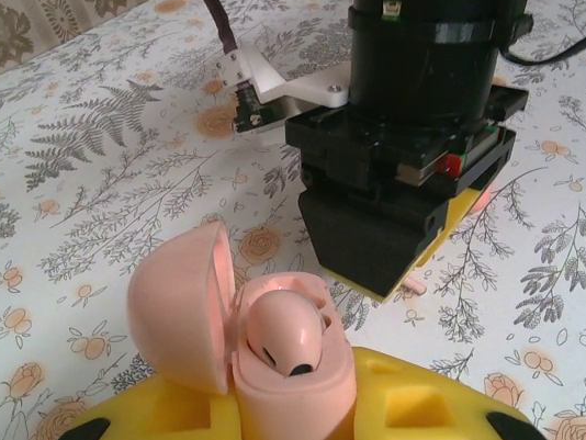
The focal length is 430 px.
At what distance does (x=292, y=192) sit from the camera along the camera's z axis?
31.3 centimetres

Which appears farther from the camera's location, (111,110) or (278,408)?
(111,110)

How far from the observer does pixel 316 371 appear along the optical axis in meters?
0.065

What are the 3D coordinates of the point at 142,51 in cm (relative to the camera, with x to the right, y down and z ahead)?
(-16.8, -18.8, 46.8)

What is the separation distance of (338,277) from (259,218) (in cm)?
11.1

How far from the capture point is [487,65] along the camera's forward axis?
0.502 feet

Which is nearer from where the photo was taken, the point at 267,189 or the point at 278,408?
the point at 278,408

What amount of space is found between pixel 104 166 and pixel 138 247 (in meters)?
0.098

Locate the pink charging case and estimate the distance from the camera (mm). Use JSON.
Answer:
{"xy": [297, 419], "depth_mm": 63}

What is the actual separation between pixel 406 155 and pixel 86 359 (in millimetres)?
210

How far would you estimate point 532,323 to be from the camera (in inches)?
9.29

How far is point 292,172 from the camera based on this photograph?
0.327m

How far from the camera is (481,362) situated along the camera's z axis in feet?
0.737

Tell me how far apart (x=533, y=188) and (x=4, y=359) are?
35.6 centimetres

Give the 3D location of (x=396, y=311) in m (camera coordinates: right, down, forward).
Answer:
(0.060, 0.052, 0.247)

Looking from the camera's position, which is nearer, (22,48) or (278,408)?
(278,408)

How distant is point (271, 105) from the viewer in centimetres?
21.2

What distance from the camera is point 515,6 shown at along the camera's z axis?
14.3 cm
